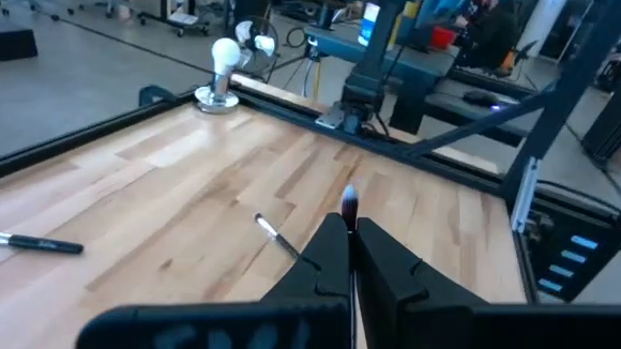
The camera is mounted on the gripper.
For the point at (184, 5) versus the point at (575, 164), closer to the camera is the point at (575, 164).
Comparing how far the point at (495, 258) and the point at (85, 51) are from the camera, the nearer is the point at (495, 258).
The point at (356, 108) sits 0.76 m from the camera.
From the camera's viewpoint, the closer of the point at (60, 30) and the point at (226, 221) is the point at (226, 221).
